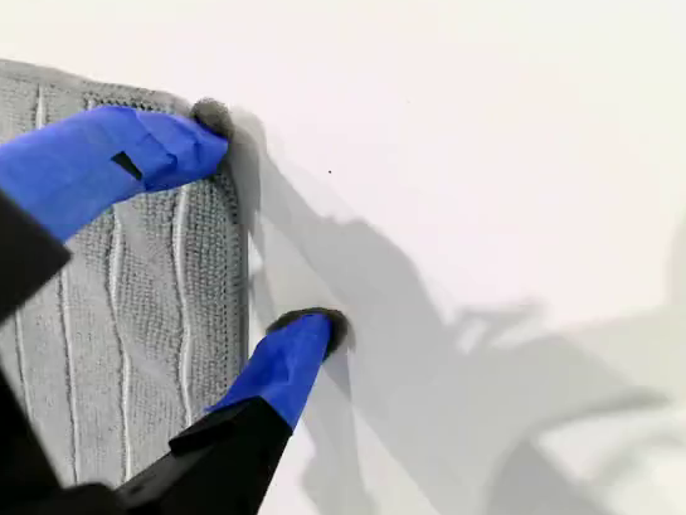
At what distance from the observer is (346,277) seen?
12.5cm

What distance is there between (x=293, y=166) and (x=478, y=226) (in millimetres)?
42

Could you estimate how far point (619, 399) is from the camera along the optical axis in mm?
106

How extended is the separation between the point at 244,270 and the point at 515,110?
0.234ft

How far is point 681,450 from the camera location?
104mm

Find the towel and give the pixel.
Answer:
[144,328]

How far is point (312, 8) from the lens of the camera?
111mm

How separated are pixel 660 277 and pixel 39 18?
150 mm

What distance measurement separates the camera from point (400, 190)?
4.49 inches

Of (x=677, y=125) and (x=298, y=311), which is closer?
(x=677, y=125)

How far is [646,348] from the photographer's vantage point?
0.10m

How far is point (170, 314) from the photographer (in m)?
0.15

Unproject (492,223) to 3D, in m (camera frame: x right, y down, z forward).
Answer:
(0.029, -0.006, 0.108)

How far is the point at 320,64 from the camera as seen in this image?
11.4 cm

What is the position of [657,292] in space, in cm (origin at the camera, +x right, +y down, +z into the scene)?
(5.6, 0.6, 9.9)

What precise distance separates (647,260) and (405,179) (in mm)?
46

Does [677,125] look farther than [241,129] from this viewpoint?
No
